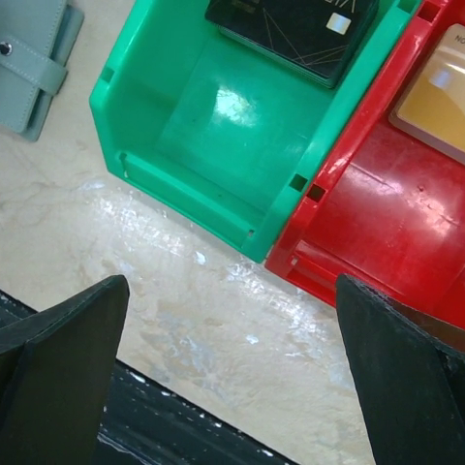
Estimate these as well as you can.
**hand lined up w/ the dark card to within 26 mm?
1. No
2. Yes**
1.

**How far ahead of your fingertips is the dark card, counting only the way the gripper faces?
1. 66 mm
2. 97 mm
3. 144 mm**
3.

